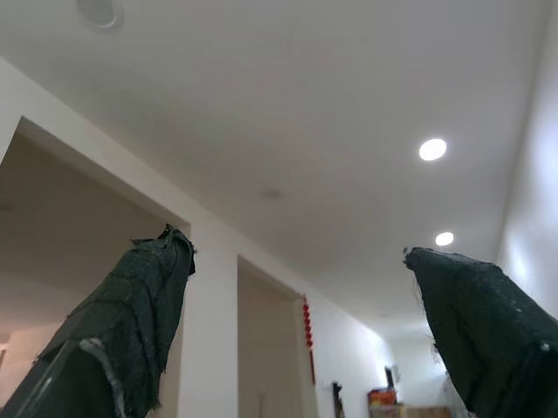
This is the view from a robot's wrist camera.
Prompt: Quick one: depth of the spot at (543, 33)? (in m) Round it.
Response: 0.90 metres.

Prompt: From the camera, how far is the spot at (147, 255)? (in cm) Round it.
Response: 8 centimetres.

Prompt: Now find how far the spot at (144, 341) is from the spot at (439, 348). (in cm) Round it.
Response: 7 centimetres.

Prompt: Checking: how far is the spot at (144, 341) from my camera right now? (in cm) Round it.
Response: 7 centimetres.

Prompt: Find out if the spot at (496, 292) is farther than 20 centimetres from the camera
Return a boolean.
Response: False

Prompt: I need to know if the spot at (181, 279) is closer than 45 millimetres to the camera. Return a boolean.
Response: False

